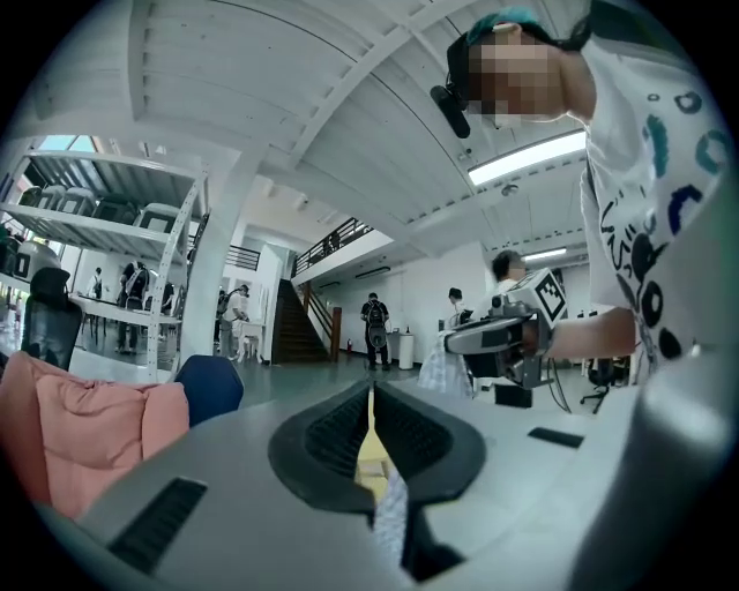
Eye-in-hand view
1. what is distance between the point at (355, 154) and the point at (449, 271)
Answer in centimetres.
278.4 cm or so.
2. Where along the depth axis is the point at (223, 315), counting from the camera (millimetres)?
Around 2681 mm.
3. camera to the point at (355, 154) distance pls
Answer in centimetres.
Close to 159.1 cm.
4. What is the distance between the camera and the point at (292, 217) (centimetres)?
About 624.8 cm.
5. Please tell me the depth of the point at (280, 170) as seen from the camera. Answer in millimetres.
I'd say 1500 mm.
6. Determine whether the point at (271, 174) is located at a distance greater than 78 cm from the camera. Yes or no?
yes
